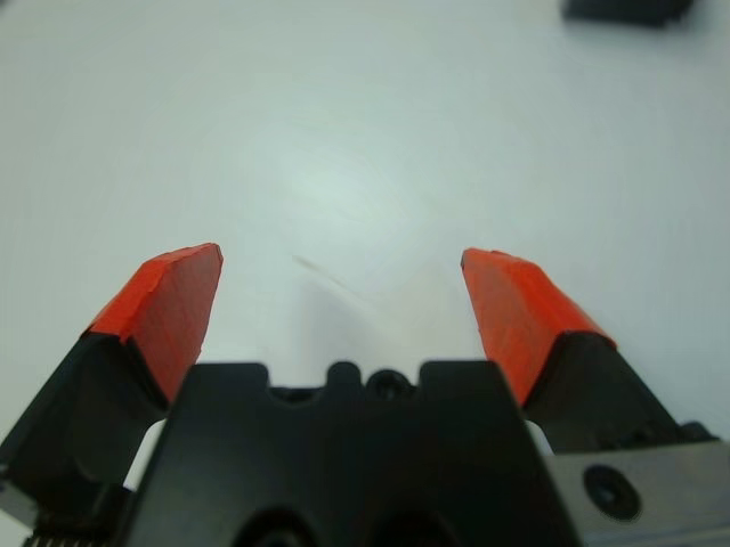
Estimate the real-world distance between pixel column 375, row 124 and pixel column 502, row 37. No need to be exact.
Answer: approximately 8 centimetres
Estimate the distance that separates pixel column 534, row 260 and pixel column 639, row 18. No need to be exact.
Answer: approximately 13 centimetres
What is the distance between the camera and pixel column 167, row 72? No need to be exact.
Answer: approximately 23 centimetres
Pixel column 486, row 162 is how far from pixel column 216, row 337? No need to be exact.
Answer: approximately 14 centimetres
Guess how far pixel column 534, row 260 is from the lens. No need to be exact.
Answer: approximately 13 centimetres
Checking: how far is pixel column 502, row 37 from my camera right now? No need to be exact.
Answer: approximately 17 centimetres
Pixel column 486, row 162 is how far from the camera? No need to be exact.
Answer: approximately 15 centimetres
Quick one: depth of pixel column 375, row 124? No need to be exact.
Answer: approximately 17 centimetres
